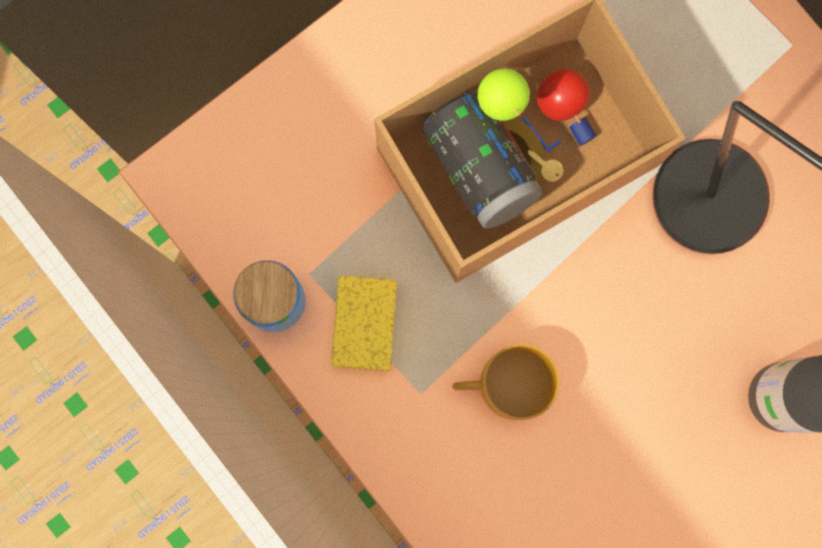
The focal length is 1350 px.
The vector from the key located at 549,168 to the sponge located at 364,323 has a length of 1 ft.
Along the camera's viewing axis, pixel 374,509 is 8 ft out.
The depth at the jar located at 269,296 is 5 ft.
From the lens, the key located at 549,168 is about 5 ft away.
The cap located at 582,131 sits 6 ft from the camera.
Pixel 246,294 is at a depth of 5 ft.
